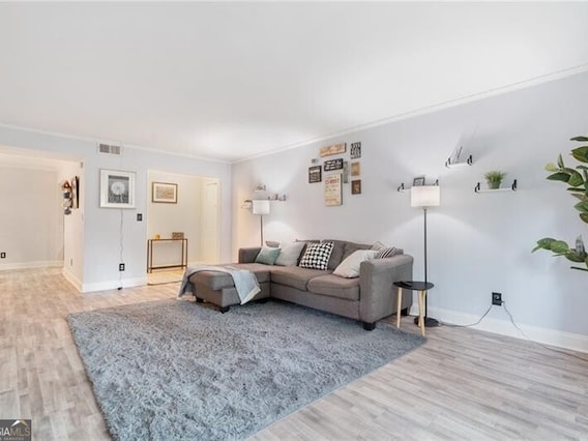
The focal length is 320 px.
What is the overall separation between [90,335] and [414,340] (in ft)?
9.68

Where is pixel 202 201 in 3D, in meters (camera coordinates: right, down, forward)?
(-2.31, -0.48, 8.04)

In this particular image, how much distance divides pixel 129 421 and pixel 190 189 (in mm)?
6665

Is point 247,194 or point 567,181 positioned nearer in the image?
point 567,181

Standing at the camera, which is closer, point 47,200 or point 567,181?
point 567,181

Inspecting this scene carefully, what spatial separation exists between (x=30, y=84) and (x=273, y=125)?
2.50 metres

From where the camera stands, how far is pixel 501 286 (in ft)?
10.00

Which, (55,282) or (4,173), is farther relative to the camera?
(4,173)

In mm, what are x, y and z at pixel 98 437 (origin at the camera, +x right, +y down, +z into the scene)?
(-960, 1067, 1573)

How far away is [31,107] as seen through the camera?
11.7 ft

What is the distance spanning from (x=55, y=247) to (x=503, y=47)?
29.4 feet

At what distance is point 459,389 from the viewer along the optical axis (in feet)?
6.66

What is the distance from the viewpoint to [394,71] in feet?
8.83

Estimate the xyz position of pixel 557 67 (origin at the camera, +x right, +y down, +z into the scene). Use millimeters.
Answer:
(2214, -1283, 2633)

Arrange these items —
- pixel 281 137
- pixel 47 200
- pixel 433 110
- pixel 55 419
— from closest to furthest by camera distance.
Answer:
pixel 55 419
pixel 433 110
pixel 281 137
pixel 47 200

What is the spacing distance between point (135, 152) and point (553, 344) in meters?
5.96

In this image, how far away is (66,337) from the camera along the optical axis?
292cm

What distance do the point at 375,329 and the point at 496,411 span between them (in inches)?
54.1

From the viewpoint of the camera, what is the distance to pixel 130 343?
9.05 ft

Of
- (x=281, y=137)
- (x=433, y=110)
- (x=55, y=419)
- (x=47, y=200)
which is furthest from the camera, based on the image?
(x=47, y=200)

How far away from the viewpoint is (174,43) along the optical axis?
228 centimetres

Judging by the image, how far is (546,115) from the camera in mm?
2823

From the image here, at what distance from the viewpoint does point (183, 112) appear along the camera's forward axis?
3.68 m
